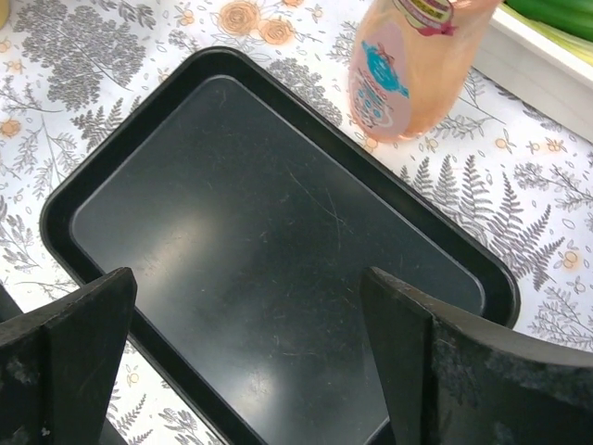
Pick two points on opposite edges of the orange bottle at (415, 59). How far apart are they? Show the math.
Real size ≈ 7.8 cm
Edge pixels: (357, 33), (463, 81)
Apparent size = √((463 − 357)² + (81 − 33)²) = 116 px
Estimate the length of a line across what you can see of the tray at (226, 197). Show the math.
Real size ≈ 24.1 cm
Edge pixels: (165, 375), (377, 162)
Apparent size = √((377 − 165)² + (375 − 162)²) = 301 px
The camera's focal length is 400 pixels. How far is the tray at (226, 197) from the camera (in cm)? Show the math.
Depth = focal length × real size ÷ apparent size = 400 × 24.1 ÷ 301 = 32.0 cm
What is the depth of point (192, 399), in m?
0.307
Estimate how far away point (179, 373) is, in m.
0.320
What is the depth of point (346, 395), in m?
0.313
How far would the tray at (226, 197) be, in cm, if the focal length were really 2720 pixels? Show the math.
Depth = focal length × real size ÷ apparent size = 2720 × 24.1 ÷ 301 = 217.8 cm
